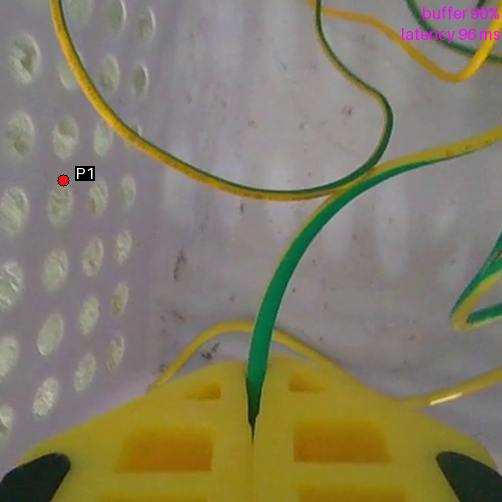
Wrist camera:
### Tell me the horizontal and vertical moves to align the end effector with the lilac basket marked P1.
left by 4.0 centimetres; up by 1.5 centimetres

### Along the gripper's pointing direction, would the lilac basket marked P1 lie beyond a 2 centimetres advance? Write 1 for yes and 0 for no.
1

